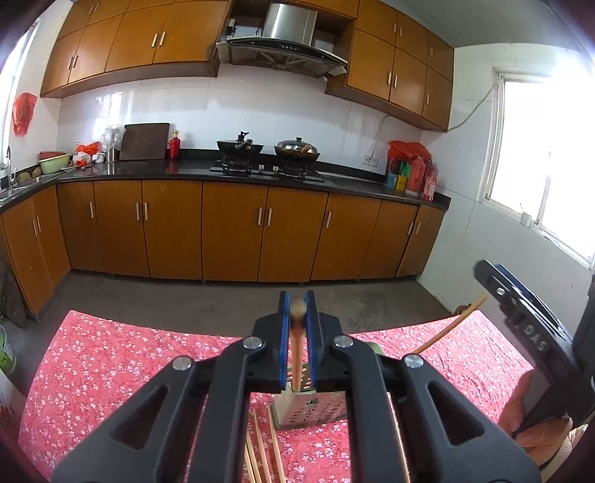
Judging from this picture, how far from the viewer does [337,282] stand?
1.876 m

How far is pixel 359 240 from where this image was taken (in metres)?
1.659

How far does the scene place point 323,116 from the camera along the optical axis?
1.745 meters

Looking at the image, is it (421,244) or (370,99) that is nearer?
(370,99)

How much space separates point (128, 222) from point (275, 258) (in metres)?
1.025

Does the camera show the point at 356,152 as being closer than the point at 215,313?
No

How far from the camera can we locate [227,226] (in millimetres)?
1364

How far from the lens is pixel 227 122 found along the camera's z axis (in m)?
1.581

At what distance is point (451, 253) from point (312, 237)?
1.289 meters

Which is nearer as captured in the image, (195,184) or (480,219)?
(195,184)

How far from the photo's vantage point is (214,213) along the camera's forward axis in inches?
51.29

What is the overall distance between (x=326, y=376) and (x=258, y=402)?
0.327 m

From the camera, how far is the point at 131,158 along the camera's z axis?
1.389 metres

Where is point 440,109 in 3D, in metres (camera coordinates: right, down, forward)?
(1.332, -1.236, 1.539)

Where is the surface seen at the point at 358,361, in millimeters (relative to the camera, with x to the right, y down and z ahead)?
(20, 39, 66)

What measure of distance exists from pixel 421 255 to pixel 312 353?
7.177 feet

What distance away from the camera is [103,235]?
113.5 cm

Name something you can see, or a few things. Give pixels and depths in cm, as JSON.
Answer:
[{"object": "holder", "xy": [311, 409], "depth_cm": 23.5}]
